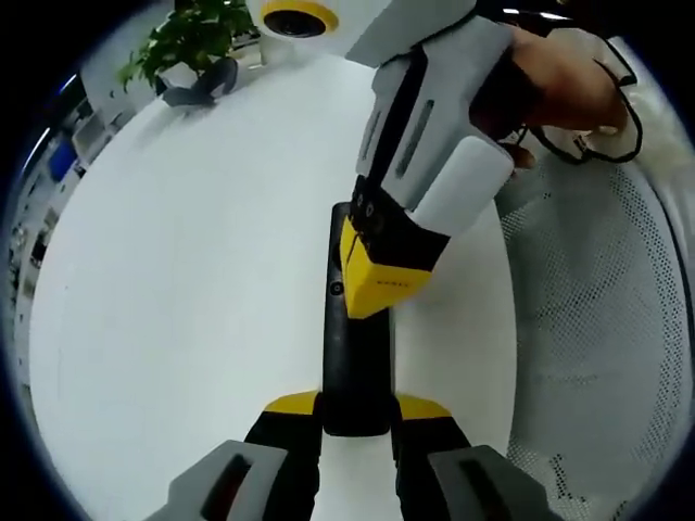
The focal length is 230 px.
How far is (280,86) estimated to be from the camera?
285 millimetres

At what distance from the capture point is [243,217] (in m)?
0.170

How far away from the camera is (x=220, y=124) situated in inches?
9.25

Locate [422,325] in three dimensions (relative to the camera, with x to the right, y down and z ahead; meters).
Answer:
(0.042, 0.032, 0.144)

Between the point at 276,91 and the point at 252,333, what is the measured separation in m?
0.381

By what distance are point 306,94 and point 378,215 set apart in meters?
0.325

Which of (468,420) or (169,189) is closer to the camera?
(468,420)

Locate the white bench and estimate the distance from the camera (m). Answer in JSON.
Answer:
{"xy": [186, 271], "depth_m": 0.150}

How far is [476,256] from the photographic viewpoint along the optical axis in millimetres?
166

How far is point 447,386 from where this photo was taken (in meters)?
0.129

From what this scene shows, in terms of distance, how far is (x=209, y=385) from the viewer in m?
0.120

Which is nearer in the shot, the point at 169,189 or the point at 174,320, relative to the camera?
the point at 174,320

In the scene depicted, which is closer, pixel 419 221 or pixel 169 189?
pixel 419 221

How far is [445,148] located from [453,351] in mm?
128

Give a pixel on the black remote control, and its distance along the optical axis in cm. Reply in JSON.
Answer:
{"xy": [355, 358], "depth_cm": 11.5}

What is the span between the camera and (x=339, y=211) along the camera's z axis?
153mm

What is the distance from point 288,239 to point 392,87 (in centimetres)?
12.4

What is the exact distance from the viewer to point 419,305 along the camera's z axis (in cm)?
14.9

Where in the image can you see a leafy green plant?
(186, 38)

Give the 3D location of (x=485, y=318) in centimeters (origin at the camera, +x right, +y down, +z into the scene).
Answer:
(9.2, 3.0, 14.7)
